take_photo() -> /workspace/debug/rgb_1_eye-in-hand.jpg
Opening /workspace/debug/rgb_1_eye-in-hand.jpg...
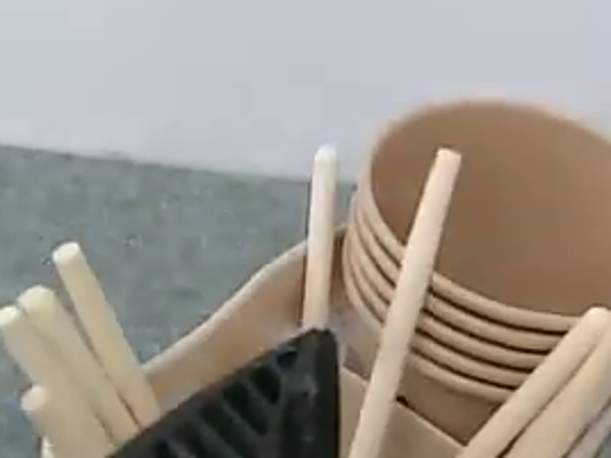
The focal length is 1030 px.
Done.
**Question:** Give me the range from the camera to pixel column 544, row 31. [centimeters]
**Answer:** About 49.2 cm

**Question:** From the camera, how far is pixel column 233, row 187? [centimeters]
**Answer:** About 49.9 cm

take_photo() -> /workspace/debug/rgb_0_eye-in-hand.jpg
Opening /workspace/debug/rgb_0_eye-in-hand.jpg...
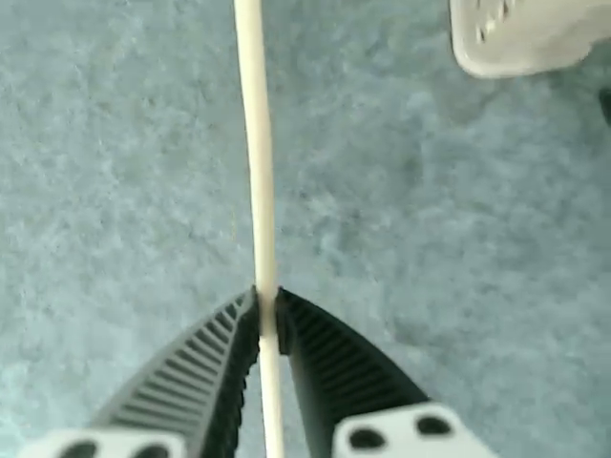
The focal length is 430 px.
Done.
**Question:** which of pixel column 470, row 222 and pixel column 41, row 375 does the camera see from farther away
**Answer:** Pixel column 41, row 375

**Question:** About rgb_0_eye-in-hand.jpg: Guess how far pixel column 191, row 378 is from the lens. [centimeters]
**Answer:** About 8.9 cm

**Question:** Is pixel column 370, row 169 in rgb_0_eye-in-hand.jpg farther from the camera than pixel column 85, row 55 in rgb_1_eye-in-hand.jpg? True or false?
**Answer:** False

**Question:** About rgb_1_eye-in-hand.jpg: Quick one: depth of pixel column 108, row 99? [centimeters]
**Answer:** About 51.4 cm

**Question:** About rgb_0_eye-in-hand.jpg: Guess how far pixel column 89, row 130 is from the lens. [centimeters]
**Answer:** About 24.2 cm

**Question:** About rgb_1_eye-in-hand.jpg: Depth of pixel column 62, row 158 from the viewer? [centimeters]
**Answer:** About 50.2 cm

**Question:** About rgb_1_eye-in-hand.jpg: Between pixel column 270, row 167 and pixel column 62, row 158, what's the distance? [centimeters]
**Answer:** About 10.3 cm

